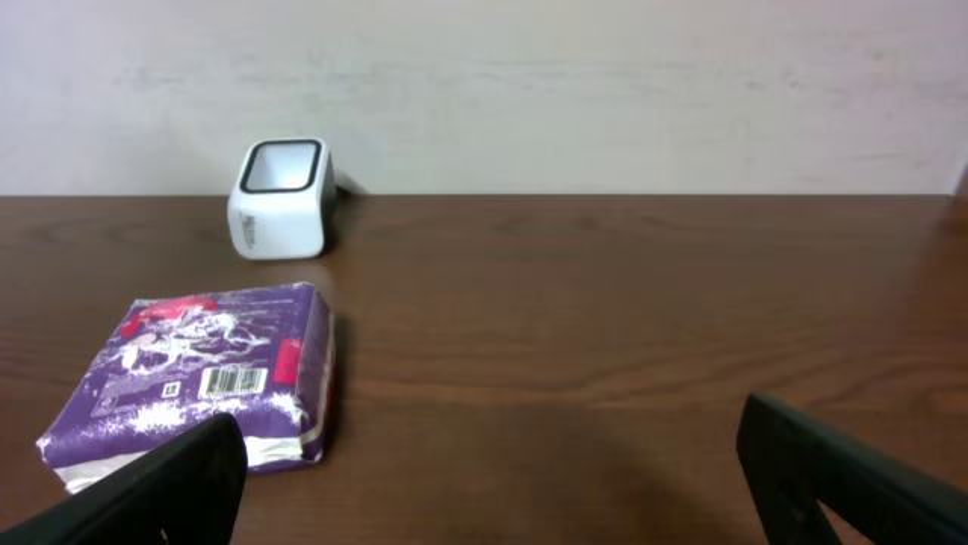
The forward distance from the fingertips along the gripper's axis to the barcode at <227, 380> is 5.4in.
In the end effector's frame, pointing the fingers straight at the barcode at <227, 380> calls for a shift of 5.3in left and 3.5in down.
